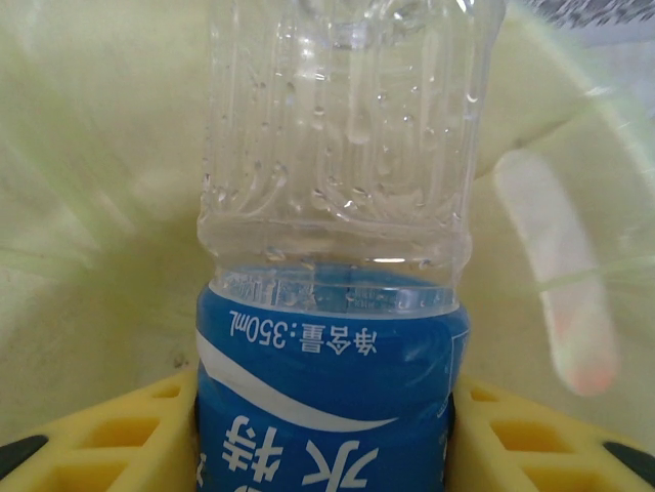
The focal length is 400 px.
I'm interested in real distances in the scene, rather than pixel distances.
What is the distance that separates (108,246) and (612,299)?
266 millimetres

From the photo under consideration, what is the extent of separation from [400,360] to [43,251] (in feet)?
0.712

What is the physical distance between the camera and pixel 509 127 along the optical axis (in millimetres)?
139

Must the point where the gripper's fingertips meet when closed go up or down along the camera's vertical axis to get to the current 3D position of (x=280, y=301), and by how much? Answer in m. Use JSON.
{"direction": "up", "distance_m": 0.025}

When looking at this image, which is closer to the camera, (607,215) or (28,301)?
(607,215)

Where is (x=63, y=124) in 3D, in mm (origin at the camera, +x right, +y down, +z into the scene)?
(-114, -55, 177)

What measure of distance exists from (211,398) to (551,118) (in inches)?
4.94

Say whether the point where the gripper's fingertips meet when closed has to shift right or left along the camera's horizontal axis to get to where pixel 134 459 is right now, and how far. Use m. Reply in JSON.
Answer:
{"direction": "left", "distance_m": 0.029}

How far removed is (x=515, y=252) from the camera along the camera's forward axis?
159mm

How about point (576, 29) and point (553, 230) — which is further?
point (576, 29)

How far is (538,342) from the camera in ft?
0.512

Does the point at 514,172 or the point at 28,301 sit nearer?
the point at 514,172

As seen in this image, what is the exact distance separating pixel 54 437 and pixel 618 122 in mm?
149

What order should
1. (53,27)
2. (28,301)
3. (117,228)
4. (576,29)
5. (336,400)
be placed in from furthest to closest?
(576,29) > (117,228) > (28,301) > (53,27) > (336,400)

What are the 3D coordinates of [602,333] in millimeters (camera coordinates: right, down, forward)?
(88, 26, 124)

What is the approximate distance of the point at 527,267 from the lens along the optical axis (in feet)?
0.507

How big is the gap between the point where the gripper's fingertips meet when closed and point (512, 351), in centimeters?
11.4

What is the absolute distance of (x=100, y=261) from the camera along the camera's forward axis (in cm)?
26.0

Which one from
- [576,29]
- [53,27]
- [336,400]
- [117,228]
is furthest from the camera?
[576,29]

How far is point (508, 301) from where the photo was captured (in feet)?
0.557

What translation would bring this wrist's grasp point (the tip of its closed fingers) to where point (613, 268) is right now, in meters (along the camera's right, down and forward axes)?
(0.086, -0.029, 0.025)

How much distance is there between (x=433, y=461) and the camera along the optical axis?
7.1cm

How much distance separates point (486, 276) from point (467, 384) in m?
0.106

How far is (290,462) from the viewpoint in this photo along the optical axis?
64mm

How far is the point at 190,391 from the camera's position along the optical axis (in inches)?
3.23

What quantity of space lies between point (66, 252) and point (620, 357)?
0.854 ft

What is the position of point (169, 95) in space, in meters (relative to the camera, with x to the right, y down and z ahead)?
(-0.072, -0.073, 0.191)
